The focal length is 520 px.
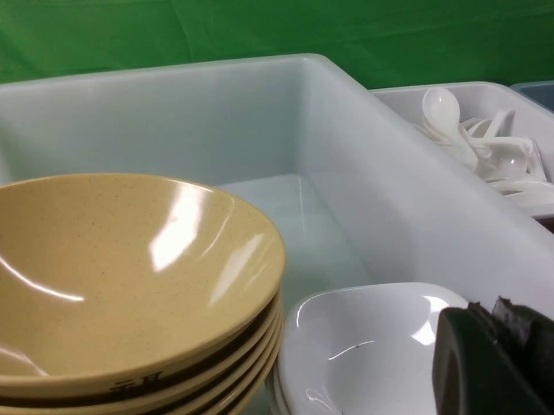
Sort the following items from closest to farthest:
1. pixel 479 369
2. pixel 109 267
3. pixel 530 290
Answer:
1. pixel 479 369
2. pixel 530 290
3. pixel 109 267

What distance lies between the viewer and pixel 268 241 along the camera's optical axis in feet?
1.085

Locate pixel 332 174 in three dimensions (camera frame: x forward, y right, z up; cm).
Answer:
(57.5, 6.2, 3.6)

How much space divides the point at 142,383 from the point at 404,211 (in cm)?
26.9

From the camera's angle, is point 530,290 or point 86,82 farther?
point 86,82

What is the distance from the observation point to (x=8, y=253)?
0.361m

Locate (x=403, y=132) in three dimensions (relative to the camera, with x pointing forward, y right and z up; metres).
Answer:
(0.429, 0.105, 0.062)

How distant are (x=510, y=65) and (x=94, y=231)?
1.864 ft

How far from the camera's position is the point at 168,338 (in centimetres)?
34.2

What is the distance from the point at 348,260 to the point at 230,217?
0.182 m

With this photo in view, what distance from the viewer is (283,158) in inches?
25.91

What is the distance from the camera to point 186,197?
400mm

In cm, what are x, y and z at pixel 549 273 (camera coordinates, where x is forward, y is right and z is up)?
(27.6, 14.5, -3.5)

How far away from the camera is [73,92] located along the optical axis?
565 millimetres

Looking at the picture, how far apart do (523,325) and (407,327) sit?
24.0cm

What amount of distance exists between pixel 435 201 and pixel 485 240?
60mm

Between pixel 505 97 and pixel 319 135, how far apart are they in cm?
23.2

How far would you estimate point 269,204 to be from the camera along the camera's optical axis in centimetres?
60.5

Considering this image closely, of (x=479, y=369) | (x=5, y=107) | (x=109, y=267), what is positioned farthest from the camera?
(x=5, y=107)

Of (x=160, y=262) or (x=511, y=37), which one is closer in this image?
(x=160, y=262)

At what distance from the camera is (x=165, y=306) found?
366 mm

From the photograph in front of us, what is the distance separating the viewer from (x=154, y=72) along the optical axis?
1.899 ft
